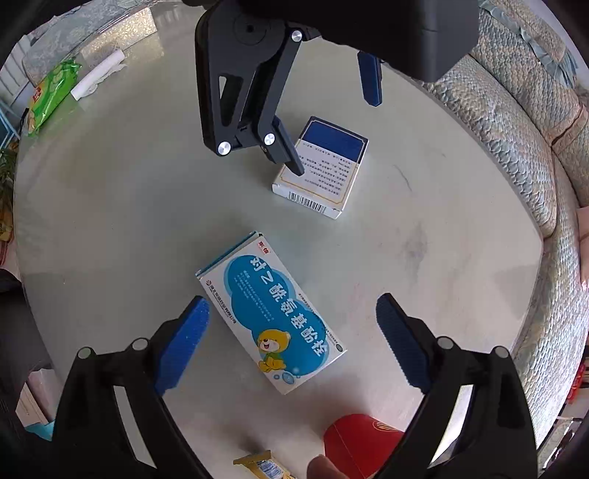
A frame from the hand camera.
Query: Seen from the camera, which is farther off, pixel (112,139) or pixel (230,62)?
Result: pixel (112,139)
Query: So how far away from us is pixel (437,336) in this picture? Give it in cm. Leave out the unit.
Result: 17.9
Query: Is pixel (440,177) farther from the camera than pixel (295,42), or is it the other way around?
Result: pixel (440,177)
Query: Please report the distance between the lens and pixel (167,234). Give it in cm. Leave out the unit.
Result: 18.9
Query: Is the gap between the camera and pixel (258,157) smaller than 38 cm? Reply YES or NO.
Result: YES
Query: Using depth, how far is pixel (112,139) from pixel (437,336)? Give it in cm. Leave out the unit.
Result: 46.1
